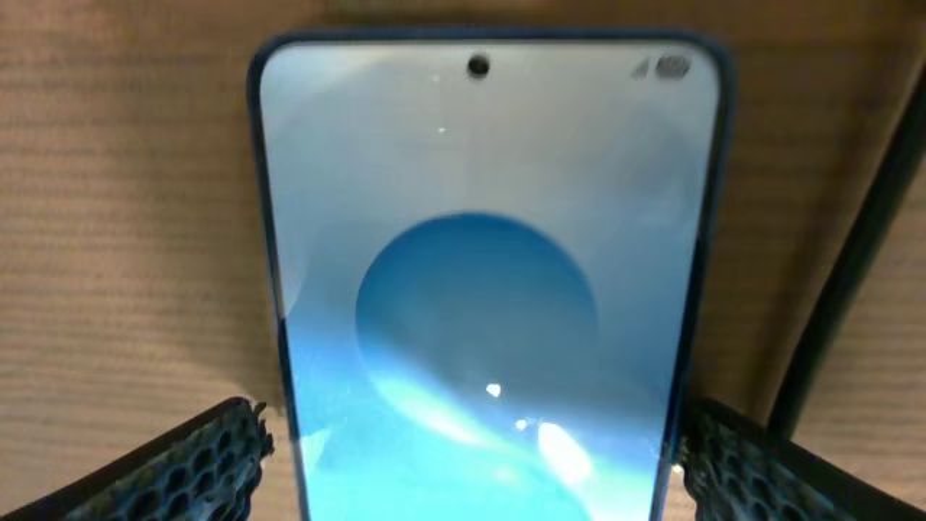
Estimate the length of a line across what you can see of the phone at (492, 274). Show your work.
Physical size ~ 7.5 cm
Endpoints: (271, 274), (702, 274)
Size in the image = 702 - 271 = 431 px
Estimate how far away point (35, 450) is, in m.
0.11
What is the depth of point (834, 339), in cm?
8.4
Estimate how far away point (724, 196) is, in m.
0.08
